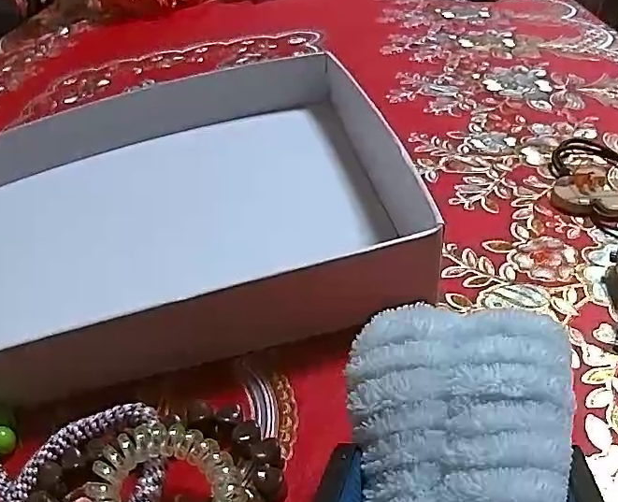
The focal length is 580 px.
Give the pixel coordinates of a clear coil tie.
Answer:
[172,494]

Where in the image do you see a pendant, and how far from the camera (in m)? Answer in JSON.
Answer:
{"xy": [597, 188], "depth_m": 0.245}

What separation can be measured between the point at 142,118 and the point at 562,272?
0.27 m

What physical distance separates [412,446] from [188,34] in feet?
1.89

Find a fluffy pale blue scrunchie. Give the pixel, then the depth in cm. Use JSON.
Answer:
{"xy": [457, 485], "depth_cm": 9.6}

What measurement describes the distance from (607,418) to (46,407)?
0.19 metres

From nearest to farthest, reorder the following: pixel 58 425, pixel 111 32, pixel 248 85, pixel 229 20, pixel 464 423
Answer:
pixel 464 423 < pixel 58 425 < pixel 248 85 < pixel 229 20 < pixel 111 32

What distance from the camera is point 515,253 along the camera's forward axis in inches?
8.75

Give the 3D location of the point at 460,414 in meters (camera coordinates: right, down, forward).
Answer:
(0.029, 0.032, 0.105)

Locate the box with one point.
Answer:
(107, 317)

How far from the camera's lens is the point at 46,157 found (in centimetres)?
35.1

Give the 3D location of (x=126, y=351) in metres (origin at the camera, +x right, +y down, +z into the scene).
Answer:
(-0.062, 0.031, 0.183)

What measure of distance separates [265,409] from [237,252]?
0.09 metres

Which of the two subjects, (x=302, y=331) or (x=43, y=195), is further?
(x=43, y=195)

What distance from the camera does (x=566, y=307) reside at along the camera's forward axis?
0.20 metres

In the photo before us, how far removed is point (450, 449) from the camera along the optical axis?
0.10 metres

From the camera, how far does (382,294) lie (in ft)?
0.63

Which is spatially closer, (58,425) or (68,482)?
(68,482)

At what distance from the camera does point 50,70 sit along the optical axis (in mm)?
586

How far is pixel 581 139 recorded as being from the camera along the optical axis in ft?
0.95

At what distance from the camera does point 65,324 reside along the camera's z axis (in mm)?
227
